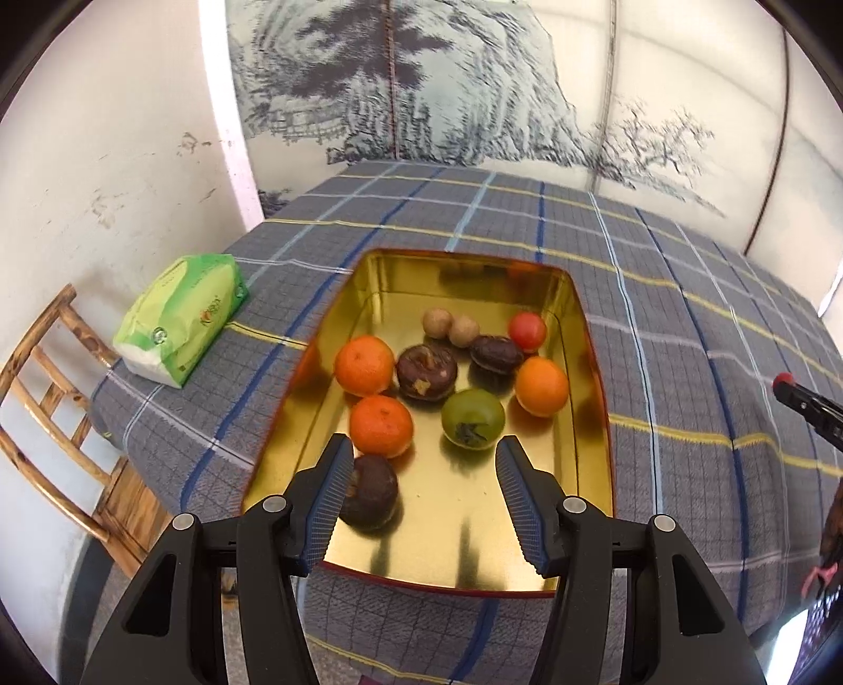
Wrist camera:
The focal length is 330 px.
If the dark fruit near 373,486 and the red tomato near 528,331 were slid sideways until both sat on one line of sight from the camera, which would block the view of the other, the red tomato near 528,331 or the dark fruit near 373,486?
the dark fruit

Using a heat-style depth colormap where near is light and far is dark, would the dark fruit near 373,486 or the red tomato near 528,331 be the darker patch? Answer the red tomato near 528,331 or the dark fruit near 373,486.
the red tomato

